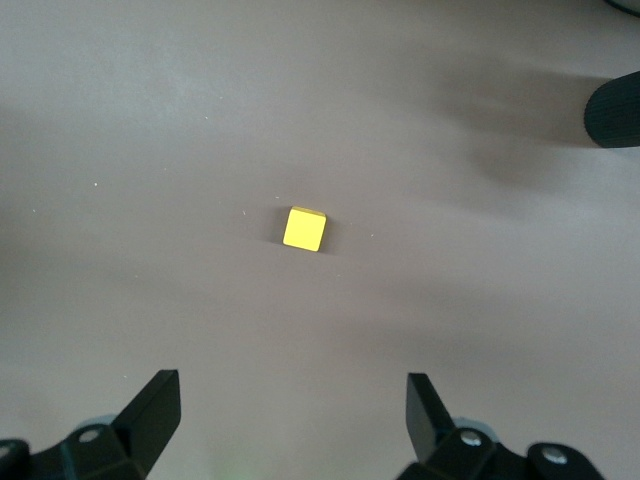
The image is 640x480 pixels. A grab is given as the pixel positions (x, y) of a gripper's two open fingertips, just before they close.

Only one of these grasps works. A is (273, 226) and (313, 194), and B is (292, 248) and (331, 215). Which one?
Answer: B

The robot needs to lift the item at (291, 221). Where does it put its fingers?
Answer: [[281, 221], [328, 232]]

